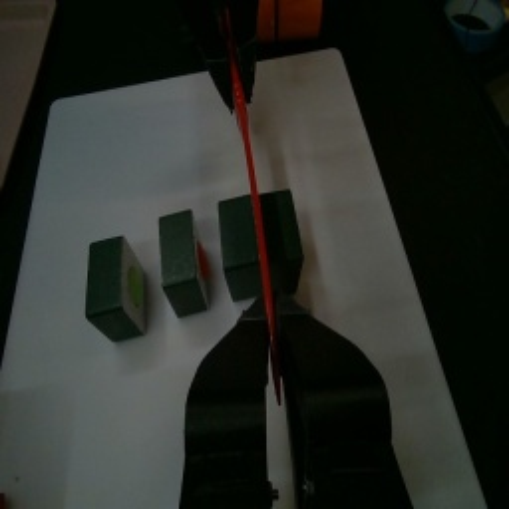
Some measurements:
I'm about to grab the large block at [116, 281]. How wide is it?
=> Around 3.1 cm.
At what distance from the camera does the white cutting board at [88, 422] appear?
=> Around 16.0 cm.
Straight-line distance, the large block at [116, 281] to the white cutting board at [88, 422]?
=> Around 5.9 cm.
